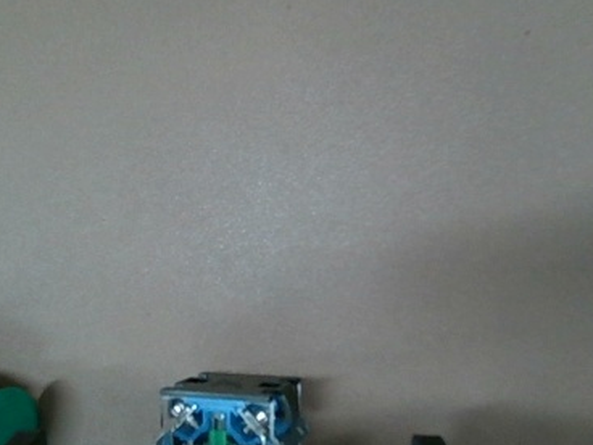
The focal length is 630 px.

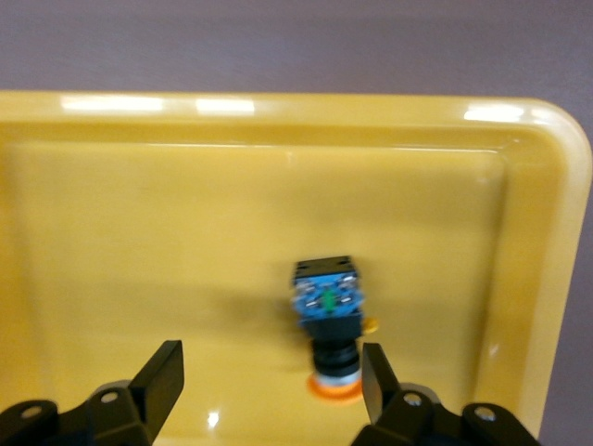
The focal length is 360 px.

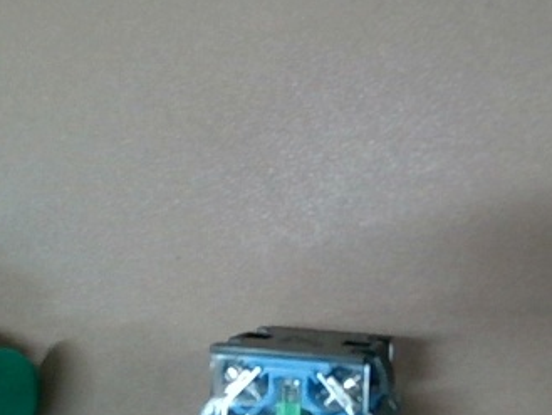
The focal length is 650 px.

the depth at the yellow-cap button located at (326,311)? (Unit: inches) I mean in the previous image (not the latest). Somewhere near 7in.
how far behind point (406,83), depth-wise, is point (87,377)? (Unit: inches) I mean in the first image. Close to 1in.
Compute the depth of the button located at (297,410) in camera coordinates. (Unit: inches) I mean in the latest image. The button located at (297,410) sits about 5in away.
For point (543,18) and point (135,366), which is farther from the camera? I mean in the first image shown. Point (135,366) is more distant.
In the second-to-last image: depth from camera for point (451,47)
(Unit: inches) The depth is 7in.
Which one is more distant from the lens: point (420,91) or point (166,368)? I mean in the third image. That's point (166,368).
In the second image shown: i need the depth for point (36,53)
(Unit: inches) 7in from the camera.
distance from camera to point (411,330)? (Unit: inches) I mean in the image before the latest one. I'd estimate 9in.
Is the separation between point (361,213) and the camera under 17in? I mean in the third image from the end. yes
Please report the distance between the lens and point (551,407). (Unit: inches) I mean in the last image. It's roughly 5in from the lens.
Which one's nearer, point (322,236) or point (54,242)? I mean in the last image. Point (322,236).
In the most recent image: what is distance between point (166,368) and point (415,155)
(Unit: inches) About 3in, straight-line.
